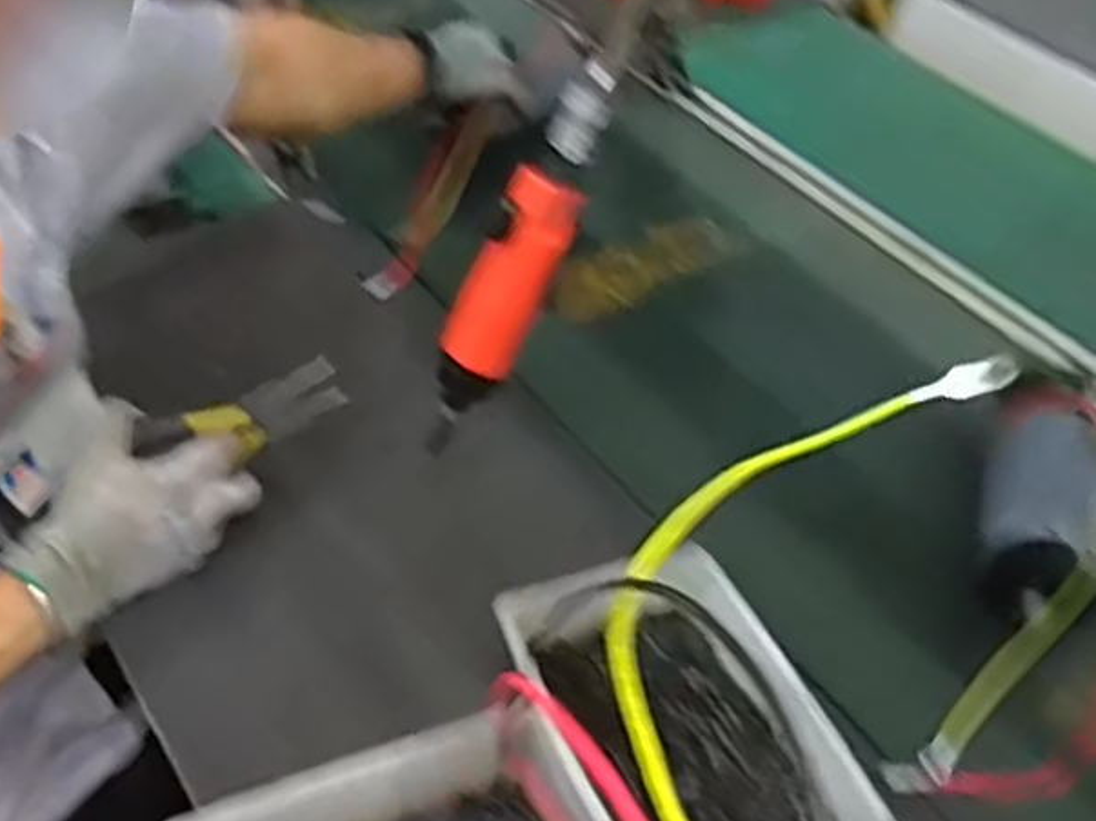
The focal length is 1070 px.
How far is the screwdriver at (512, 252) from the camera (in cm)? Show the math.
Edges: (605, 66), (429, 449)
Actual size across the line of sight ≈ 25.9 cm
Apparent size = sqrt((605 - 429)^2 + (449 - 66)^2) = 422 px
Depth = focal length * actual size / apparent size = 1070 * 25.9 / 422 = 65.7 cm
